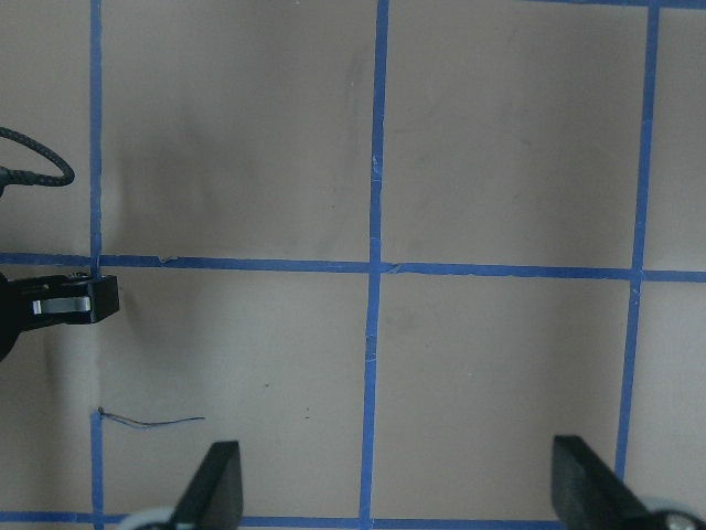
Query: If you stretched a string from the spot at (319,307) straight to the spot at (356,103), how long would it be? Roughly is fine.
Result: About 18 centimeters.
Query: Straight-line distance, the spot at (318,218) to the spot at (527,181)? Roughly is fine.
Result: About 19 centimeters.
Query: Estimate the distance from the camera to the spot at (527,181). Roughly is fine.
Result: About 46 centimeters.
Query: More than 70 centimeters between the camera and the spot at (356,103)? (Y/N)
Result: N.
Query: Quick one: depth of the spot at (318,218)? Roughly is fine.
Result: About 45 centimeters.
Query: I want to know how far the spot at (56,150) is from the camera. Roughly is fine.
Result: About 44 centimeters.
Query: What's the camera's distance to the spot at (203,91)? Roughly is fine.
Result: About 44 centimeters.
Query: From this vantage point, how far off is the spot at (225,233)? Roughly is fine.
Result: About 45 centimeters.
